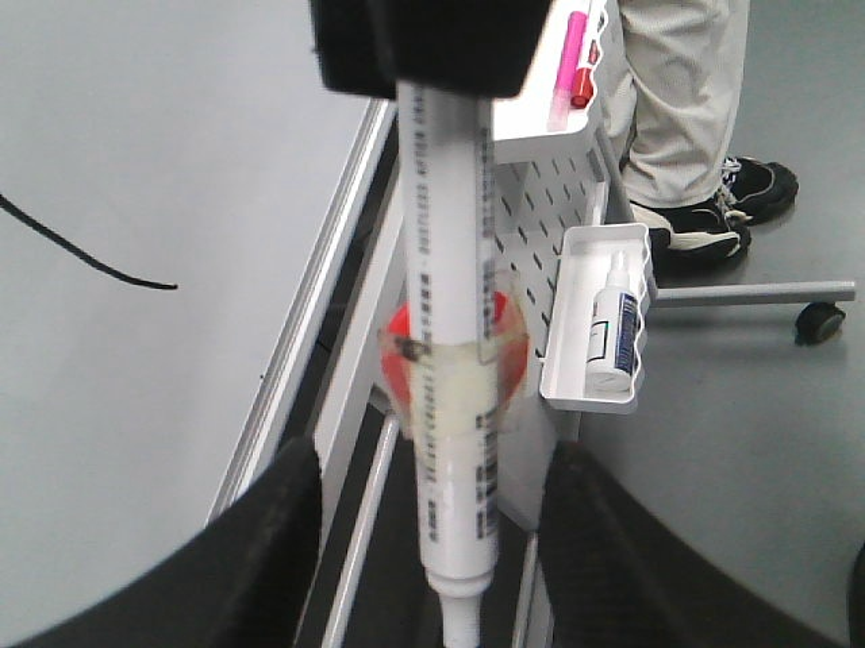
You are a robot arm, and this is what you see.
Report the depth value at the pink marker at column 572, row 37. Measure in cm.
56.2cm
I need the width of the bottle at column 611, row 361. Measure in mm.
40mm
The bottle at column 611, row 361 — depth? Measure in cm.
59.0cm
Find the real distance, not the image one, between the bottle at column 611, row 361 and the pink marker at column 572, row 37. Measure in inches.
11.0in
